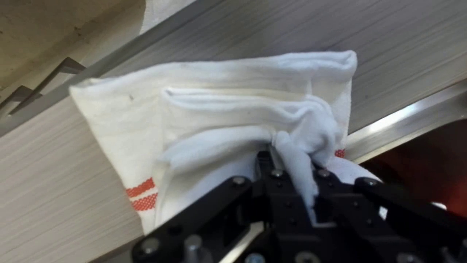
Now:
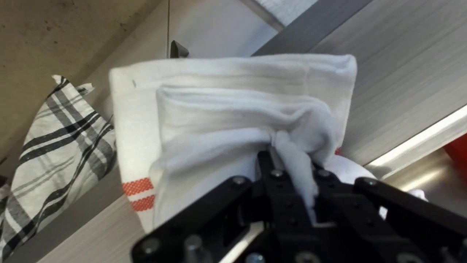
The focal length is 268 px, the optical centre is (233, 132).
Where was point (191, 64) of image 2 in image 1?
moved
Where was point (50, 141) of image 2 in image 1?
out of view
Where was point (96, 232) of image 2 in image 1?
out of view
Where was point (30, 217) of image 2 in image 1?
out of view
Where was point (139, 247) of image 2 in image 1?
on the gripper
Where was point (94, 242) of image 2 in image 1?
out of view
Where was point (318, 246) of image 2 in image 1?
on the gripper
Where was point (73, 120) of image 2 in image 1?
out of view
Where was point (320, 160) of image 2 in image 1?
moved
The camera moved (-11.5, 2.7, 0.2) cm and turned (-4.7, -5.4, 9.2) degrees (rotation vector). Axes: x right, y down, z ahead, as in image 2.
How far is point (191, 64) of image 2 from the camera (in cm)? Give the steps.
In image 1: it moved, so can't triangulate
Depth ≈ 14.8 cm
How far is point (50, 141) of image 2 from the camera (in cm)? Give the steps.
In image 1: out of view, so can't triangulate
Depth ≈ 38.7 cm
